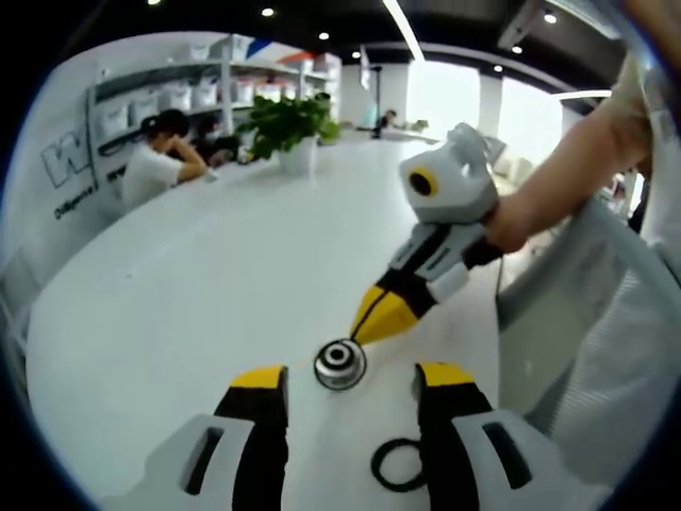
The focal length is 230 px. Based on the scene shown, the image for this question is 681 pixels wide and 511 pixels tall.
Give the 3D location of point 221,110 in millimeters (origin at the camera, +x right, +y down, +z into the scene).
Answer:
(-1267, -1534, 1648)

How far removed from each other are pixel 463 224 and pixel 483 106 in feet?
18.613

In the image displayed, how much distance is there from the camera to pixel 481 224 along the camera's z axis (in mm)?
165

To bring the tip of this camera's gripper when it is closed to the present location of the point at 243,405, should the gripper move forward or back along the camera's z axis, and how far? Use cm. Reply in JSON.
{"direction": "back", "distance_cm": 4.8}

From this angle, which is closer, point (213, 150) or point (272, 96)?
point (213, 150)

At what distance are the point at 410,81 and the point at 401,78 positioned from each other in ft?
0.668

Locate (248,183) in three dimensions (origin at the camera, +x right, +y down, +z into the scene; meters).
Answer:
(-0.333, -0.264, 0.680)

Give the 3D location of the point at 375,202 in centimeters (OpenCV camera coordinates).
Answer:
(6.4, -13.7, 51.0)

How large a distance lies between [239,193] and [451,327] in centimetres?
64.0

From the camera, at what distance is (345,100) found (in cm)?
406.0

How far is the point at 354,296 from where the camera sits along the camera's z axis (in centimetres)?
27.0

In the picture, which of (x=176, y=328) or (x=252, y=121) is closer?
(x=176, y=328)

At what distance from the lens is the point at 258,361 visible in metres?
0.195

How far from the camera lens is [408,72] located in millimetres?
3589

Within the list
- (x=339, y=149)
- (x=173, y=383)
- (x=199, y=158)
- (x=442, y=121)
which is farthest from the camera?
(x=442, y=121)

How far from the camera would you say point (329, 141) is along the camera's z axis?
29.06 inches

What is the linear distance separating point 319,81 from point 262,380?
177.88 inches

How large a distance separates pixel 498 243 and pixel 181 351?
1.140 feet

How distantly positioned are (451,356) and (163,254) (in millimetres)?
507

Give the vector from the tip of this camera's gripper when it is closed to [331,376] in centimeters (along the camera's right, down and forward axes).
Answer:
(-1.6, 3.5, 5.3)

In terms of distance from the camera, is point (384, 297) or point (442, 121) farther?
point (442, 121)

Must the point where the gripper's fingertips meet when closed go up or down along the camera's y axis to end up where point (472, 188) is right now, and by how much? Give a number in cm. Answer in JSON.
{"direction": "up", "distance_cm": 11.3}

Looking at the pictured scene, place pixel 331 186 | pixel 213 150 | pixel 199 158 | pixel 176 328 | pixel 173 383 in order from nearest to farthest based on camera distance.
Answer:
pixel 173 383 < pixel 176 328 < pixel 331 186 < pixel 199 158 < pixel 213 150

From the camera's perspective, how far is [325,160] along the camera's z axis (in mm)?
918

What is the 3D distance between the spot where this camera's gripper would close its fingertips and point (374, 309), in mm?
63

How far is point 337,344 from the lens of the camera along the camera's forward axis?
19.3 centimetres

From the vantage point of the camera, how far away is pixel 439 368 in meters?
0.091
